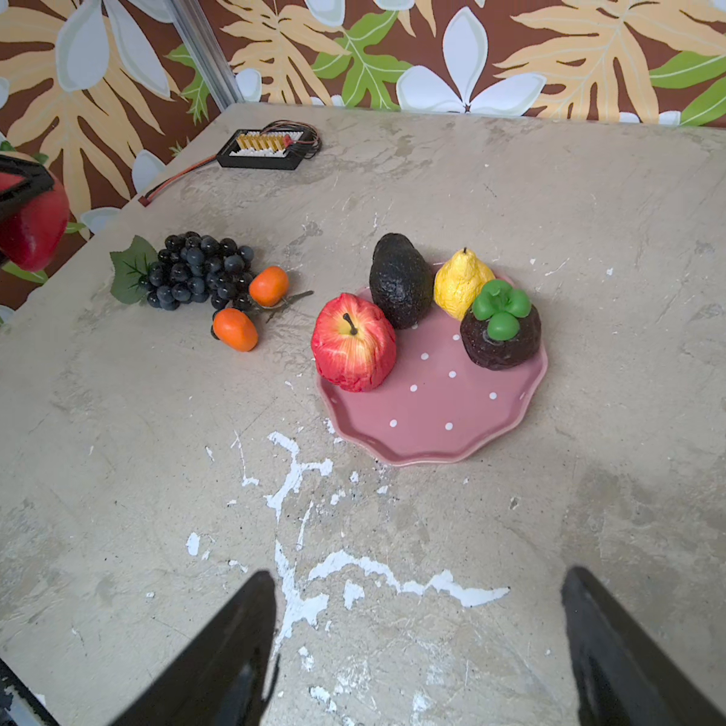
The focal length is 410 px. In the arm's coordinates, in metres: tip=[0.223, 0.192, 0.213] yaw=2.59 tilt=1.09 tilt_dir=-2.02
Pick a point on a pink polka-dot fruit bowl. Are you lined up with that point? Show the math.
Pink polka-dot fruit bowl: pixel (434, 415)
Going straight down, the gripper lands at: (479, 641)
Error right in the picture ≈ -0.021 m
Error up in the picture ≈ 0.145 m
Picture right, in the arm's axes = (cos(yaw), sin(yaw)) = (cos(2.59), sin(2.59)) = (-0.852, 0.524)
Picture up, in the arm's axes = (-sin(yaw), cos(yaw)) = (-0.524, -0.852)
Move = error right · picture right + error up · picture up = -0.021 · (-0.852, 0.524) + 0.145 · (-0.524, -0.852) = (-0.058, -0.135) m
New position = tip + move = (0.223, 0.192) + (-0.058, -0.135) = (0.165, 0.057) m
Length of the move = √((-0.058)² + (-0.135)²) = 0.147 m
Lined up (within 0.02 m)? 0.147 ≥ 0.02, so no
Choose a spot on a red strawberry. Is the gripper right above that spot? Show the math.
Red strawberry: pixel (31, 225)
Going straight down, the gripper lands at: (479, 641)
Error right in the picture ≈ -0.275 m
Error up in the picture ≈ 0.226 m
Picture right, in the arm's axes = (cos(yaw), sin(yaw)) = (cos(2.59), sin(2.59)) = (-0.852, 0.524)
Picture up, in the arm's axes = (-sin(yaw), cos(yaw)) = (-0.524, -0.852)
Move = error right · picture right + error up · picture up = -0.275 · (-0.852, 0.524) + 0.226 · (-0.524, -0.852) = (0.116, -0.337) m
New position = tip + move = (0.223, 0.192) + (0.116, -0.337) = (0.339, -0.145) m
Length of the move = √(0.116² + (-0.337)²) = 0.356 m
Lined up (within 0.02 m)? 0.356 ≥ 0.02, so no
